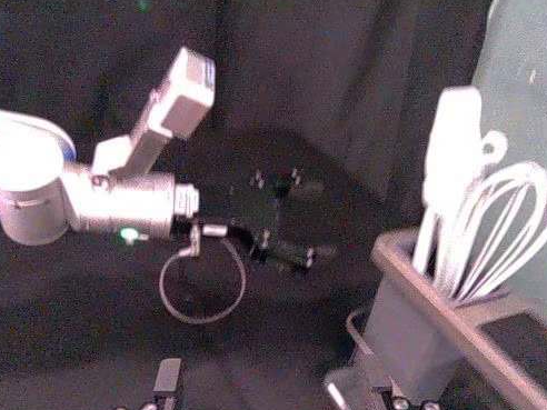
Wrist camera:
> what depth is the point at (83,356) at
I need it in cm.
37.2 centimeters
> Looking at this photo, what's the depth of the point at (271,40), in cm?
78.3 centimeters
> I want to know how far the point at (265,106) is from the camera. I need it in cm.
85.4 centimeters
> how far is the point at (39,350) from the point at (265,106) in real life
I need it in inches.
24.1 inches
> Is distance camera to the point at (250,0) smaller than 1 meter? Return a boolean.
true
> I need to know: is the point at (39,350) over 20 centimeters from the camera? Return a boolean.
true
